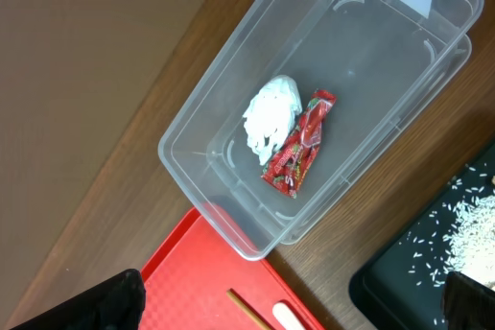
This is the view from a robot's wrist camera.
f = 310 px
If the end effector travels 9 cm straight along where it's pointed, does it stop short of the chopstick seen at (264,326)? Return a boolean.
true

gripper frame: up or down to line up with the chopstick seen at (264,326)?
down

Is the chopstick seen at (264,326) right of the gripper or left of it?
left

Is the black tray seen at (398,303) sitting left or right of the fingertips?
right

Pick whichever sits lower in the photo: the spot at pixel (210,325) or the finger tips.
the spot at pixel (210,325)

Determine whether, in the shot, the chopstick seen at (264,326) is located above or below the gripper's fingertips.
below

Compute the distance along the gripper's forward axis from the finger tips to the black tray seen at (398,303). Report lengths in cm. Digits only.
18.9

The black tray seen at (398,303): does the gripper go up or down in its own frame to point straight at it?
down

